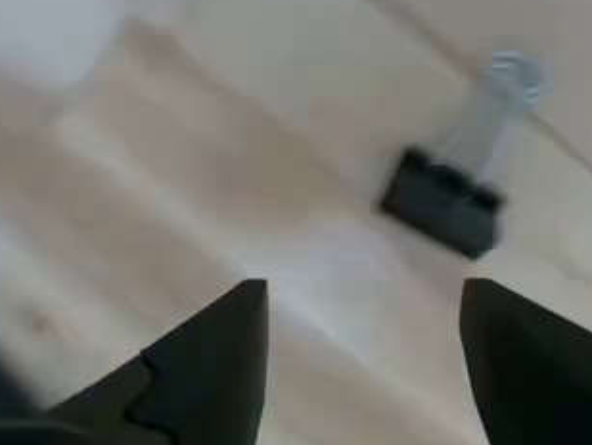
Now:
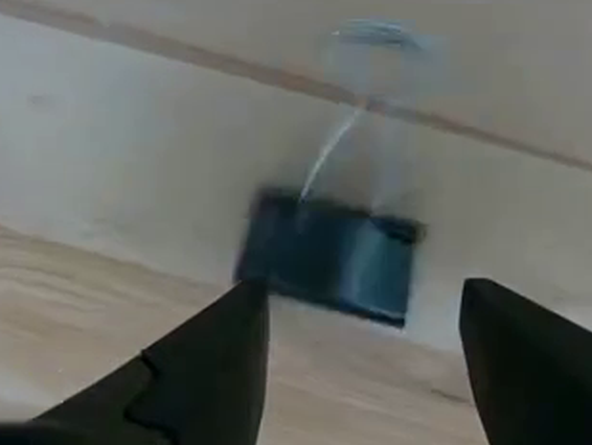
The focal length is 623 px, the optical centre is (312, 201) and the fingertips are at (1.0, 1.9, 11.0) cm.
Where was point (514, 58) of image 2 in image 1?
out of view
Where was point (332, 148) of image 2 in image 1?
[467, 128]
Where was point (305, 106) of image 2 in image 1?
[462, 94]
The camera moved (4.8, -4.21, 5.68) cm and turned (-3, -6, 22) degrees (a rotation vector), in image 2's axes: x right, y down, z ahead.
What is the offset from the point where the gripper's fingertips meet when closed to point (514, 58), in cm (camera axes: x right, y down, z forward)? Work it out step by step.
Match in image 1: out of view, so can't triangulate
Depth by eye ≈ 11.0 cm
Right of the camera = (x - centre x) · depth / focal length = (514 - 312) · 11.0 / 623 = 3.6 cm
Down from the camera = (y - centre y) · depth / focal length = (58 - 201) · 11.0 / 623 = -2.5 cm
Offset = (right, down, depth) - fingertips = (3.6, -2.5, 11.0) - (1.0, 1.9, 11.0) = (2.6, -4.4, 0.0) cm
Between the fingers? no
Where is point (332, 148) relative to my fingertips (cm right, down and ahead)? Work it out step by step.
Match in image 1: (467, 128)
Lens distortion: small
Without the rotation = (467, 128) rotated by (3, 6, -22) degrees = (492, 25)
Disparity in x = 492 - 332 = 160 px
Pixels from centre = 492 - 312 = 180 px
Depth = (focal length · move right - pixels from centre · move ahead) / disparity = (623 · 4.8 - 180 · 5.68) / 160 = (2990.4 - 1022.4) / 160 = 1968 / 160 = 12.3 cm
Right of the camera = (x - centre x) · depth / focal length = (332 - 312) · 12.3 / 623 = 0.4 cm
Down from the camera = (y - centre y) · depth / focal length = (148 - 201) · 12.3 / 623 = -1.0 cm
Offset = (right, down, depth) - fingertips = (0.4, -1.0, 12.3) - (1.0, 1.9, 11.0) = (-0.6, -2.9, 1.3) cm
Between the fingers? no
